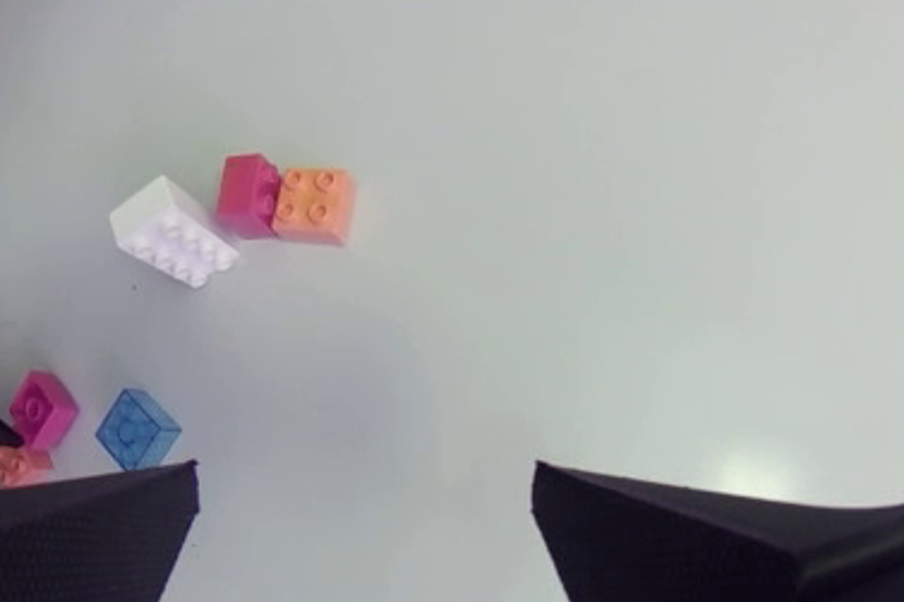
The orange square brick at [315, 200] is roughly 3.4 cm across.
From the viewpoint of this photo, the orange square brick at [315, 200] is 24.0 cm away.
